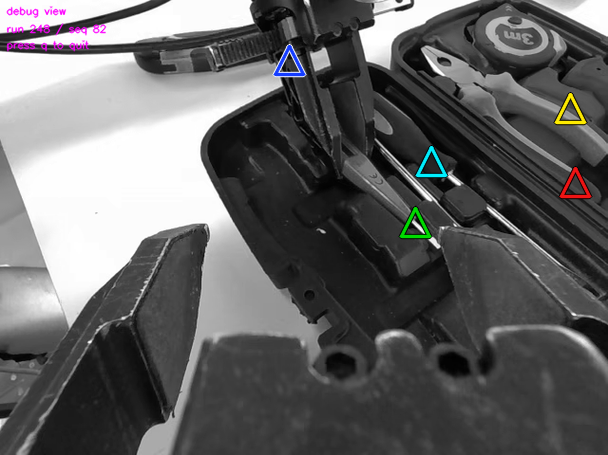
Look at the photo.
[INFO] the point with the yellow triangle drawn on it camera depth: 23.0 centimeters
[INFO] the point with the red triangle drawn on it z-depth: 20.2 centimeters
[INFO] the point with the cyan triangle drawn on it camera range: 21.6 centimeters
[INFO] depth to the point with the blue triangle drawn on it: 18.8 centimeters
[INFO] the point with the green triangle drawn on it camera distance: 19.7 centimeters
